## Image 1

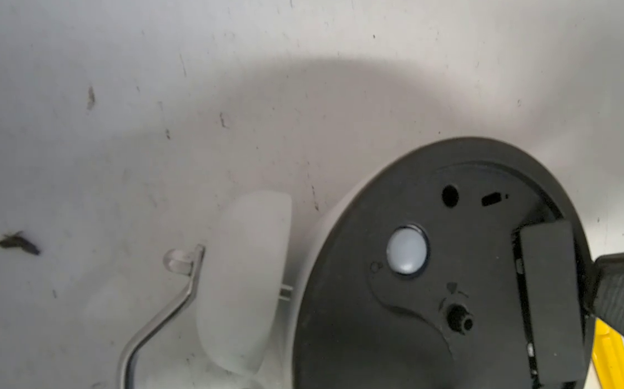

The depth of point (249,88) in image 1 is 145 mm.
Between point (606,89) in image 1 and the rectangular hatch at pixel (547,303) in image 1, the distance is 178 mm.
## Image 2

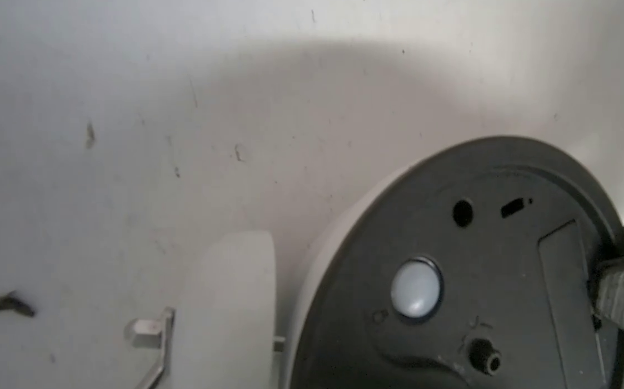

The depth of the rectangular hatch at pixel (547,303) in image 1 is 114 mm.
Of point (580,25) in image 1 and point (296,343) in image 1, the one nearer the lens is point (296,343) in image 1.
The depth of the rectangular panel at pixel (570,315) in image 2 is 103 mm.
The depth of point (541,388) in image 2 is 99 mm.
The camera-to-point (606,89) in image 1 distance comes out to 218 mm.
